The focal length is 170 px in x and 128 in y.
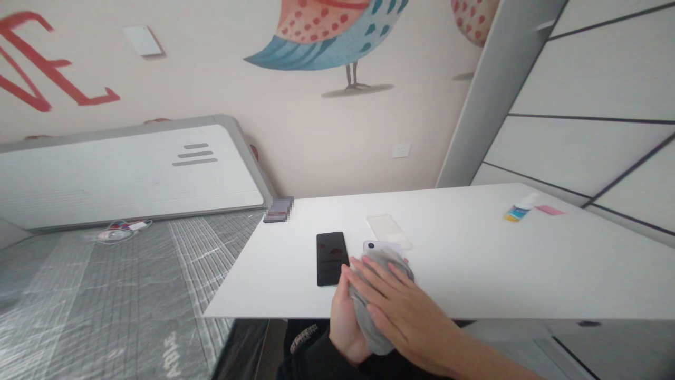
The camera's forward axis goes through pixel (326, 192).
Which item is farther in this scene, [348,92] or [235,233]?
[235,233]

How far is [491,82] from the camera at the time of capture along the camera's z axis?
61.7cm

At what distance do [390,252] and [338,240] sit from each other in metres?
0.16

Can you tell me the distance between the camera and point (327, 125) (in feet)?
2.92

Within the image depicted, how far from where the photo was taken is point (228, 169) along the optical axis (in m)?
0.76

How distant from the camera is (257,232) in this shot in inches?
19.84

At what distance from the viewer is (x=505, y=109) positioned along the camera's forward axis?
0.61 meters

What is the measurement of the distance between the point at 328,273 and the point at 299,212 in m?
0.28

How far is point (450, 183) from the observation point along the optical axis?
0.95 meters

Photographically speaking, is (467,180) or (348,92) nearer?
(348,92)

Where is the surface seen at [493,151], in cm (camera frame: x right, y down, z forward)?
(72.5, -23.7, 72.7)

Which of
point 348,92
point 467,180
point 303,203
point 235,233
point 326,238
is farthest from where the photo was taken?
point 467,180

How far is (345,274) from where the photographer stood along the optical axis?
10.14 inches

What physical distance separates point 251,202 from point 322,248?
2.193 ft

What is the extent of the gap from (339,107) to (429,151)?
563mm

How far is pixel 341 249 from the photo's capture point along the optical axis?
0.41m

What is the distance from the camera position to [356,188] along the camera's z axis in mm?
1029

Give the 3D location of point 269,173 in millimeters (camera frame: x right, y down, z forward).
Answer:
(-337, -145, 974)

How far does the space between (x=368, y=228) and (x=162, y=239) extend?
992 mm

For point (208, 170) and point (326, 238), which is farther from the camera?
point (208, 170)

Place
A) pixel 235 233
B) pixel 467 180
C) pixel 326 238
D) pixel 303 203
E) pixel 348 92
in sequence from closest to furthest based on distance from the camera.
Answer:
1. pixel 326 238
2. pixel 303 203
3. pixel 348 92
4. pixel 235 233
5. pixel 467 180

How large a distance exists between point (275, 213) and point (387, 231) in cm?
35.9

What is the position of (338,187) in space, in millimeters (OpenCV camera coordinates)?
(72, -40, 1016)
